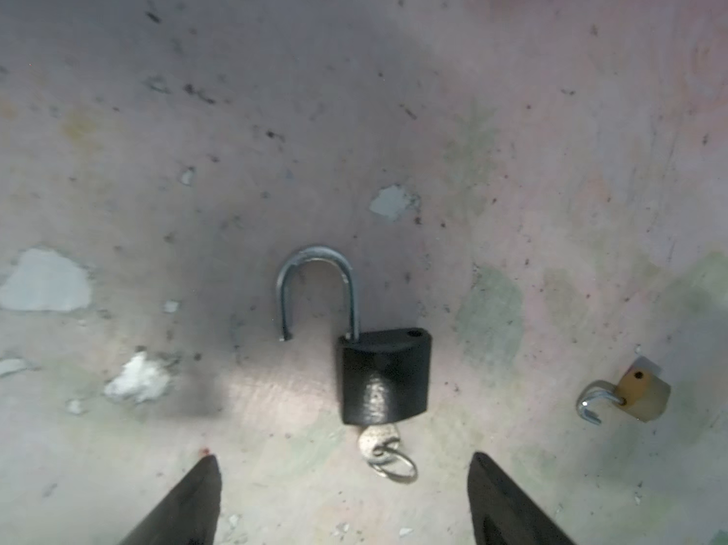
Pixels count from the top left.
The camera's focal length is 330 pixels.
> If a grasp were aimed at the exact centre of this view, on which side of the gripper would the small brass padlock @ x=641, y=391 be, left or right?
Right
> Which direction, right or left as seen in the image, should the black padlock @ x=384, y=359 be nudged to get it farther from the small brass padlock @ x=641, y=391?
Left
